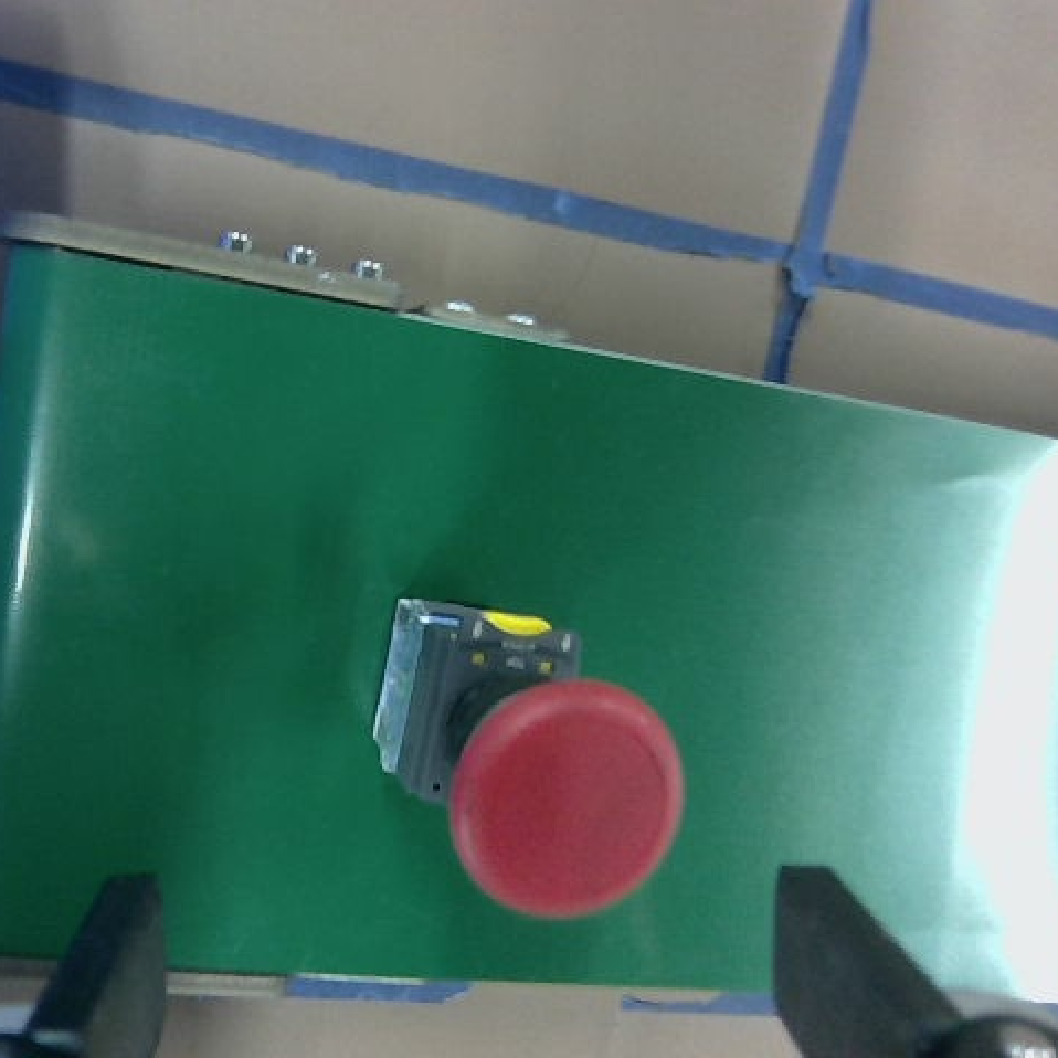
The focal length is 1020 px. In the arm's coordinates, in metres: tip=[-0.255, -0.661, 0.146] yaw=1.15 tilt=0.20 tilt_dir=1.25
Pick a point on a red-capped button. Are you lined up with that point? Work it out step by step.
Red-capped button: at (568, 780)
Going straight down, the gripper lands at: (388, 781)
Error right in the image ≈ 0.024 m
Error up in the image ≈ 0.013 m
Image right, in the arm's axes = (cos(yaw), sin(yaw)) = (cos(1.15), sin(1.15)) = (0.408, 0.913)
Image up, in the arm's axes = (-sin(yaw), cos(yaw)) = (-0.913, 0.408)
Move = error right · image right + error up · image up = 0.024 · (0.408, 0.913) + 0.013 · (-0.913, 0.408) = (-0.002, 0.027) m
New position = tip + move = (-0.255, -0.661) + (-0.002, 0.027) = (-0.257, -0.634) m
Length of the move = √((-0.002)² + 0.027²) = 0.027 m
Lined up (within 0.02 m)? 0.027 ≥ 0.02, so no
